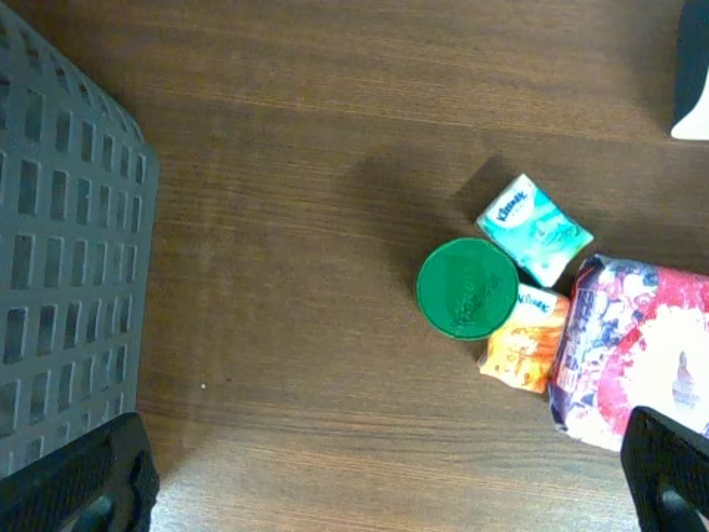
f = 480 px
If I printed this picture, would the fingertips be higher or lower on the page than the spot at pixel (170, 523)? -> The fingertips are higher in the picture.
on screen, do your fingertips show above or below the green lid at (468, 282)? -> The fingertips appear below the green lid at (468, 282) in the photo.
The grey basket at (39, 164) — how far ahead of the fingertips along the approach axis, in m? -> 0.169 m ahead.
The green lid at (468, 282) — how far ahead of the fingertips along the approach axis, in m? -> 0.203 m ahead.
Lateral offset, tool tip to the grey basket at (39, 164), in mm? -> Best guess: 179 mm left.
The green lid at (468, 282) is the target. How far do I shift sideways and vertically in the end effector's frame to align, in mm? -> Move 51 mm right and 73 mm down.
